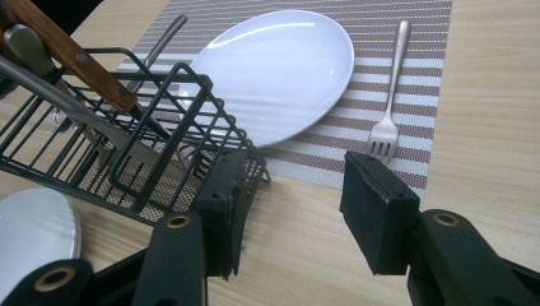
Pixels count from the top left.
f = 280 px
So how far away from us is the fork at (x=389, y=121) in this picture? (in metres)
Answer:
Around 0.240 metres
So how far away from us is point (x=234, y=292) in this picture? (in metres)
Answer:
Around 0.214 metres
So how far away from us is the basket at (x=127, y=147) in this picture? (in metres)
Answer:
Around 0.111 metres
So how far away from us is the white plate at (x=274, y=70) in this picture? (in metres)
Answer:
Around 0.315 metres
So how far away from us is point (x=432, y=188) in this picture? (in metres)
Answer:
Around 0.207 metres
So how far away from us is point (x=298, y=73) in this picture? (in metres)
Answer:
Around 0.302 metres
